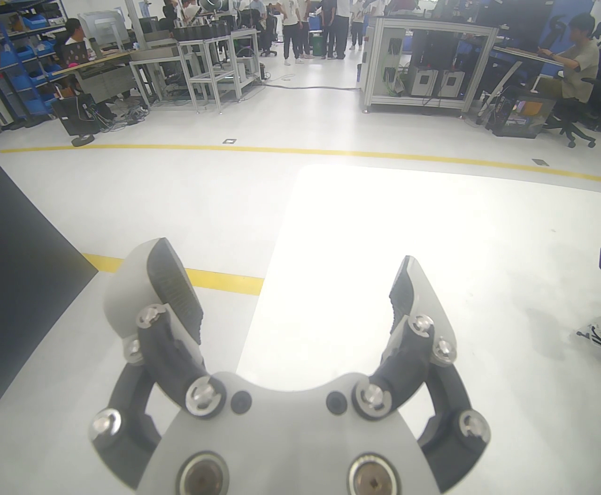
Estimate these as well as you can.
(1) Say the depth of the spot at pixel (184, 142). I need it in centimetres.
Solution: Close to 240 centimetres.
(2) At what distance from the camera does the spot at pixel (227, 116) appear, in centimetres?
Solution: It's 289 centimetres away.
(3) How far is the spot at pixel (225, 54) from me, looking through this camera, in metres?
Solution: Depth: 3.13 metres.
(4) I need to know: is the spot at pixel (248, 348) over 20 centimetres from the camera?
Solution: yep
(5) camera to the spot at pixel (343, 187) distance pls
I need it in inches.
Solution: Approximately 20 inches.
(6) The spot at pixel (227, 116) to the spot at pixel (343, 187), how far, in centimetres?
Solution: They're about 303 centimetres apart.
